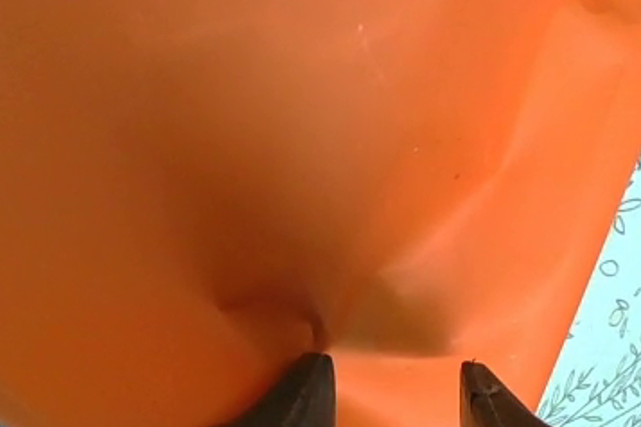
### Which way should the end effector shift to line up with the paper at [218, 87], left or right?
left

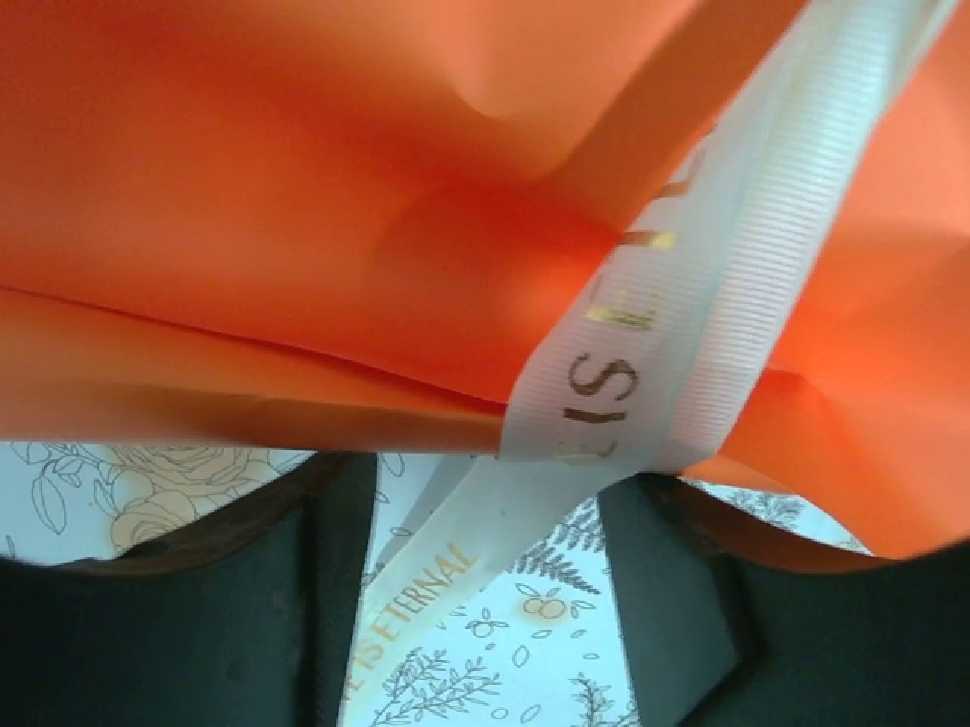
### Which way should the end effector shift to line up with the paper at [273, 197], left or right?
left

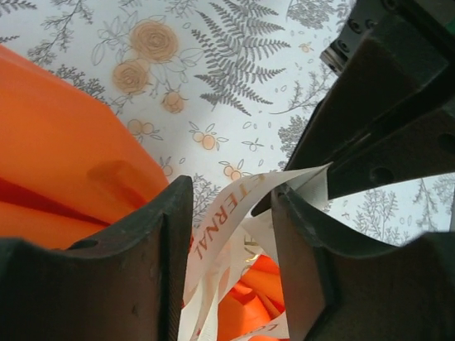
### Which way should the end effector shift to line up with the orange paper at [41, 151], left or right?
left

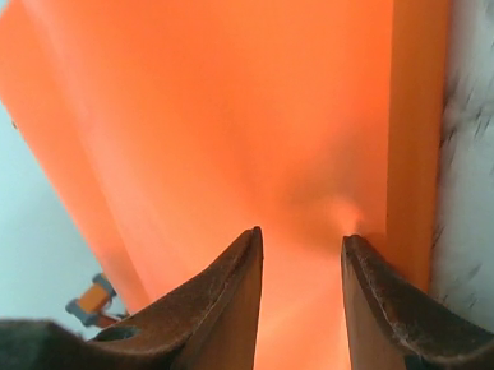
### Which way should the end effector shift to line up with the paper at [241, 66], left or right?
left

